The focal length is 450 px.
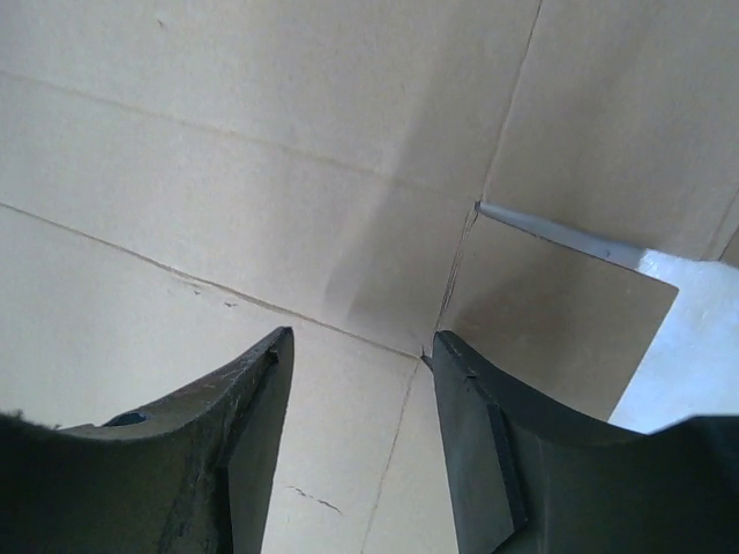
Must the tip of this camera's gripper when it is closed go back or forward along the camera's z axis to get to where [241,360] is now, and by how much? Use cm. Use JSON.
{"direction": "back", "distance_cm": 3.8}

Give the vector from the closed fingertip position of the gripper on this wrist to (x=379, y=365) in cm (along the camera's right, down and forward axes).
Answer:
(0.7, 1.2, 2.1)

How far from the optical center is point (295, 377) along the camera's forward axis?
0.614 ft

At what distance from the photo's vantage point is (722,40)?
0.103 metres

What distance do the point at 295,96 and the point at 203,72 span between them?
1.38 inches

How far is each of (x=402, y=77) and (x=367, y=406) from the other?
0.394 feet

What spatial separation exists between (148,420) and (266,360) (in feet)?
0.138

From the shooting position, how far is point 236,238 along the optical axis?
0.171 metres

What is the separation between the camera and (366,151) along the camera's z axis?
0.466 feet

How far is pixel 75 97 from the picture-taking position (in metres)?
0.174

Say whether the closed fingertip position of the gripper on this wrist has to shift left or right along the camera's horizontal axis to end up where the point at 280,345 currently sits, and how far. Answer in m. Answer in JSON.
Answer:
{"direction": "left", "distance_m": 0.021}

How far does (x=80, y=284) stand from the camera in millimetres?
213

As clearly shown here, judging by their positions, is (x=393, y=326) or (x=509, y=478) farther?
(x=393, y=326)

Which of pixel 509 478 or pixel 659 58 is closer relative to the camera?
pixel 509 478

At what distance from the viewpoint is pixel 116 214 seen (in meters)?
0.189

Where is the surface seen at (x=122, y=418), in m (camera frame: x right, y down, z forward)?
(-0.042, 0.023, 0.076)

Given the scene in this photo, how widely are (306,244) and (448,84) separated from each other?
0.232ft

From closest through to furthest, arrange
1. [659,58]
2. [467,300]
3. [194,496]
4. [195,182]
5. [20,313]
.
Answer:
1. [194,496]
2. [659,58]
3. [467,300]
4. [195,182]
5. [20,313]

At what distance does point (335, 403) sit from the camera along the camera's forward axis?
7.28 inches

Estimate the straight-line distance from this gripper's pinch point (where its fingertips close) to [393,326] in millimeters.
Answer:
18

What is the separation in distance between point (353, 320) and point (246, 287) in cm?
4.6

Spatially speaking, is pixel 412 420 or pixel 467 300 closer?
pixel 467 300

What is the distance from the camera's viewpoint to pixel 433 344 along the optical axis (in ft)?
0.521

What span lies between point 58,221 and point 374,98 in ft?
0.525

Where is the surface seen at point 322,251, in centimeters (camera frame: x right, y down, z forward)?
(-1.6, -1.0, 16.0)

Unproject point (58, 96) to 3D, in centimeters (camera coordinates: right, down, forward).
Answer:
(-12.3, -7.3, 17.7)

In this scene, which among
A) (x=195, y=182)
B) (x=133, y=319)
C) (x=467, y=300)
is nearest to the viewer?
(x=467, y=300)
